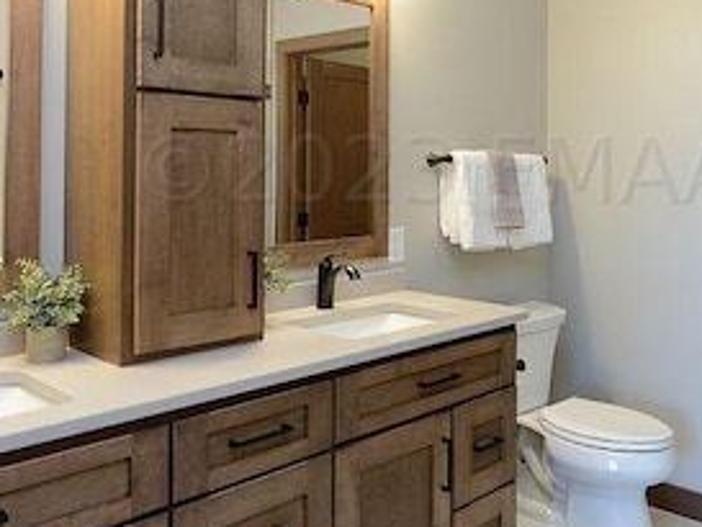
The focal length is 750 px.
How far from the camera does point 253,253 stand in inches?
75.5

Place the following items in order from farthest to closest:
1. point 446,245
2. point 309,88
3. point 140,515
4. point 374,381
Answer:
point 446,245
point 309,88
point 374,381
point 140,515

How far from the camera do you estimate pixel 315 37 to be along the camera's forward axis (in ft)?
7.63

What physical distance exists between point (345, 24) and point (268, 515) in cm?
148

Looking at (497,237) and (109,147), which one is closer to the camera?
(109,147)

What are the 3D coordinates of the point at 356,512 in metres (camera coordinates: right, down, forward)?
(0.03, 0.56, 1.84)

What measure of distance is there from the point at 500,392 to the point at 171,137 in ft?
3.74

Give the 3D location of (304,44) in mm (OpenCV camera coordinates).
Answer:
(-134, -676, 2301)

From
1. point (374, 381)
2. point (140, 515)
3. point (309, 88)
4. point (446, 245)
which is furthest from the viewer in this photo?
point (446, 245)

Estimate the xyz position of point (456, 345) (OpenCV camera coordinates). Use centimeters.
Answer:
(29, 22, 203)

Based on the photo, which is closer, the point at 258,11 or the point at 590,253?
the point at 258,11

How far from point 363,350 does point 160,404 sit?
0.49 m

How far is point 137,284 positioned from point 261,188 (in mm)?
373

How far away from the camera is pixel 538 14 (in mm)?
3028

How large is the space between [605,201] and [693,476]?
1.10 metres

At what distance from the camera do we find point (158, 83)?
1.72m

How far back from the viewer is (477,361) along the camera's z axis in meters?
2.10

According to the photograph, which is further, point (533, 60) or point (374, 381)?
point (533, 60)

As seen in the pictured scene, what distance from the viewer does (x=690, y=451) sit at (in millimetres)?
2776

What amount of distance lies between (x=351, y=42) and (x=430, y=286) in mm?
915

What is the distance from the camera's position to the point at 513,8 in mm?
2915

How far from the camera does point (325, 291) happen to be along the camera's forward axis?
235 centimetres

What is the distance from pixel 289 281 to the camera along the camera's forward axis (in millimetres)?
2327
